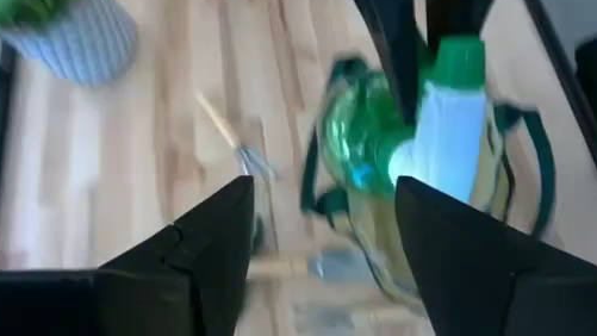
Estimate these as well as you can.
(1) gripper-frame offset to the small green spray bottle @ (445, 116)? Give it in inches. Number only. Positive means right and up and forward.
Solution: 1.8, 0.4, 1.4
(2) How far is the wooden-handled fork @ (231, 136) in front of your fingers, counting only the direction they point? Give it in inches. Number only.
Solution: 13.7
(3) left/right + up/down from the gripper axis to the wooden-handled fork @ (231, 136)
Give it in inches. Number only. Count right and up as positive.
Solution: -3.4, -4.8
